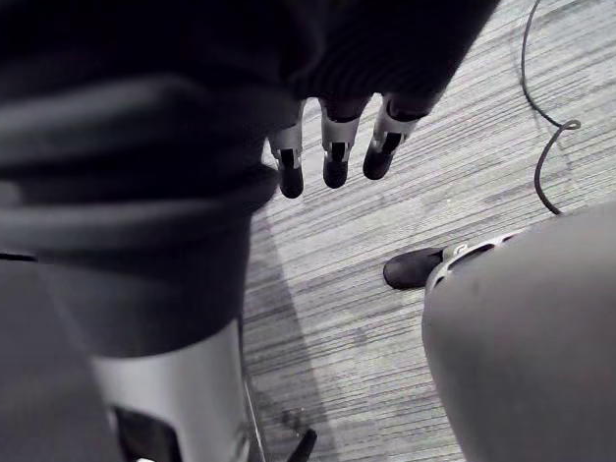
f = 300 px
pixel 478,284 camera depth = 147 millimeters
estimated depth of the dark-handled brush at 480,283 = not visible
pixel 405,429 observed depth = 557 millimeters
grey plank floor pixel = 434,223
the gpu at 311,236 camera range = not in frame
